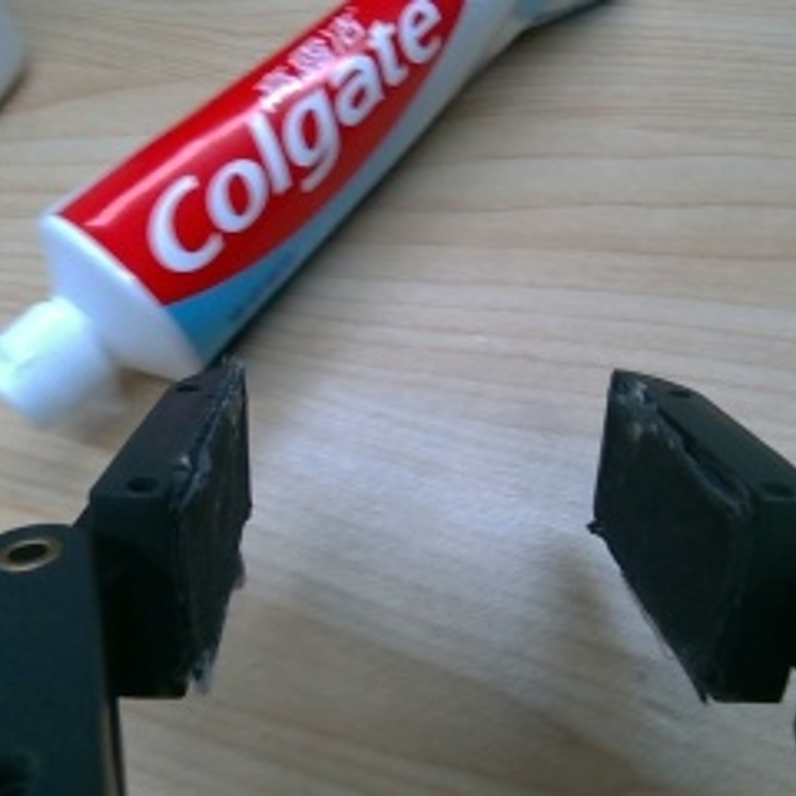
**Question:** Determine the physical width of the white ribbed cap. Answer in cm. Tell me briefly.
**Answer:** About 1.7 cm across.

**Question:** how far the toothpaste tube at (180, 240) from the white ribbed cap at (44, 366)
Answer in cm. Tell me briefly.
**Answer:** About 3.0 cm, straight-line.

